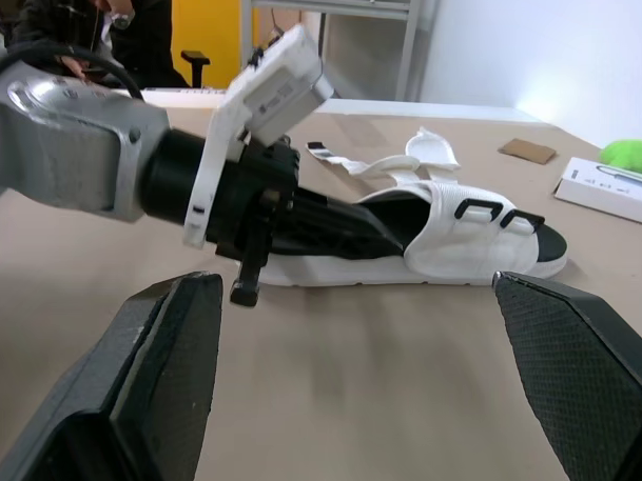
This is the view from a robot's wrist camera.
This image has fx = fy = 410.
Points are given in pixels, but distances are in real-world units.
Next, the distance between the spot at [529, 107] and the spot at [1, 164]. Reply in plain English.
The spot at [529, 107] and the spot at [1, 164] are 89.2 centimeters apart.

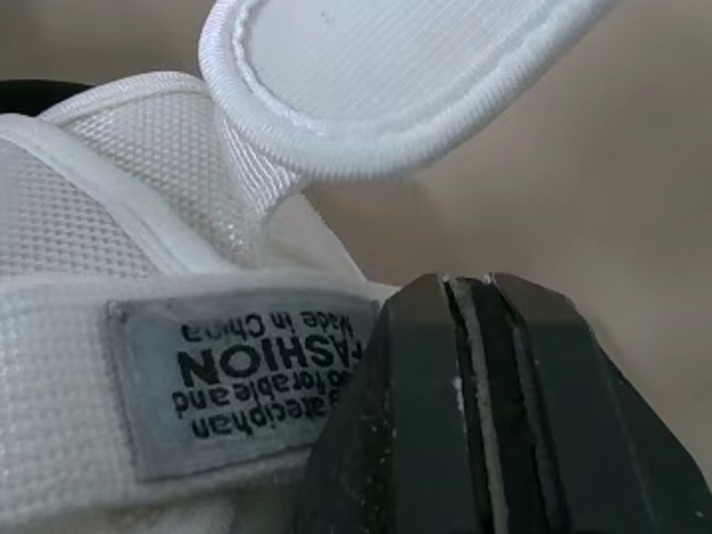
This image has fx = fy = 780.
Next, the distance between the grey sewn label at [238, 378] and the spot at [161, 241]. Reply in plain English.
The grey sewn label at [238, 378] and the spot at [161, 241] are 2.4 centimeters apart.

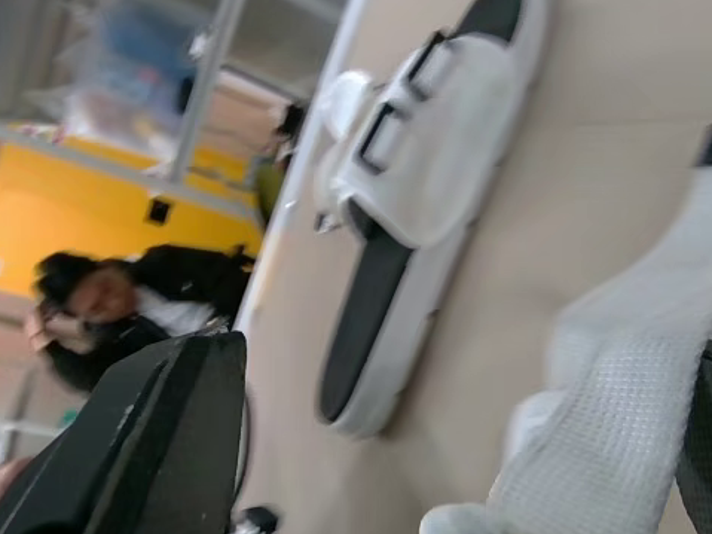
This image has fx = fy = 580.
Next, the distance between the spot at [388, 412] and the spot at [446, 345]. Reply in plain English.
The spot at [388, 412] and the spot at [446, 345] are 5.5 centimeters apart.

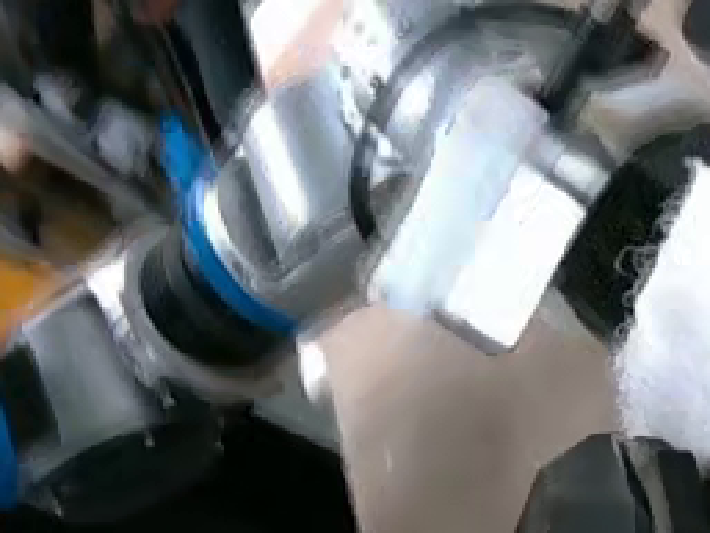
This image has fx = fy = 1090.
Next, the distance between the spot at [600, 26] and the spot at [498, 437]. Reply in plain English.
The spot at [600, 26] and the spot at [498, 437] are 18.5 centimeters apart.

